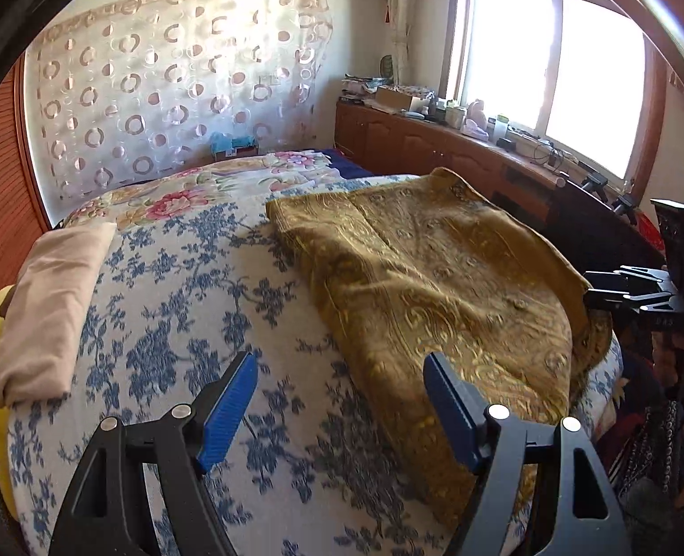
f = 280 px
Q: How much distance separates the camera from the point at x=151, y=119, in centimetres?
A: The depth is 122.0 cm.
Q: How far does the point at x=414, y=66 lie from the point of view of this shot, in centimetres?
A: Depth: 153.6 cm.
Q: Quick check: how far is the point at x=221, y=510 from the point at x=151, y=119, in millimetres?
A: My estimate is 1966 mm.
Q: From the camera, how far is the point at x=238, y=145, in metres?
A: I'd say 1.594 m.
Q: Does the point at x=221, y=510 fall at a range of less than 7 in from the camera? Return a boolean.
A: True
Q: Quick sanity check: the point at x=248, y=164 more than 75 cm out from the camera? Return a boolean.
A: True
